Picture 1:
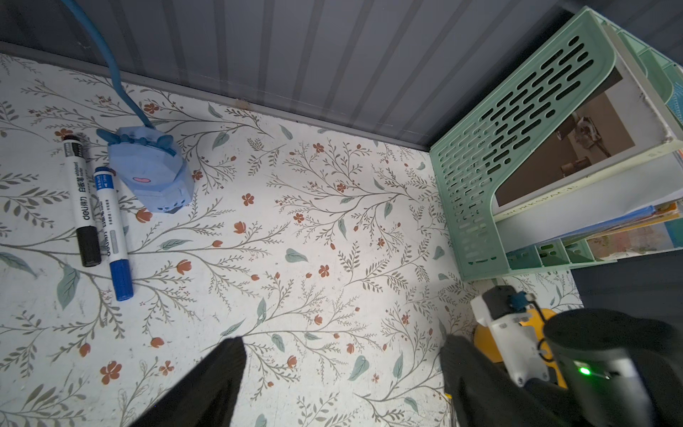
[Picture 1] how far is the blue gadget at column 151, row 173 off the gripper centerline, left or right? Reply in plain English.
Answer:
To line the gripper up with the blue gadget at column 151, row 173, it needs to move 177 mm to the left.
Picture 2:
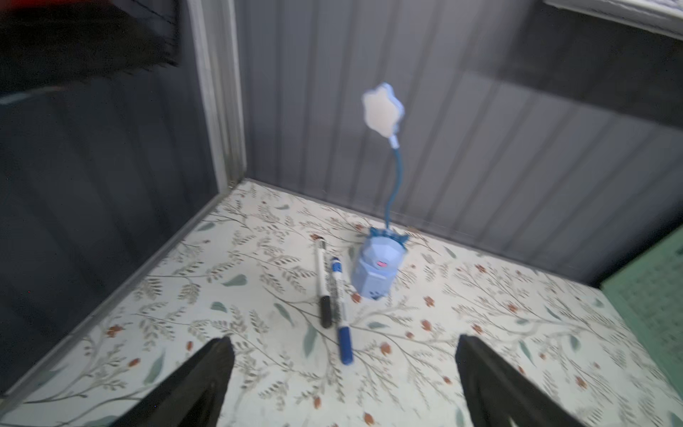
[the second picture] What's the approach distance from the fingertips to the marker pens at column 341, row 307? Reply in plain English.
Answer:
Ignoring sideways offset, the marker pens at column 341, row 307 are ahead of the fingertips along the gripper's axis by 168 mm.
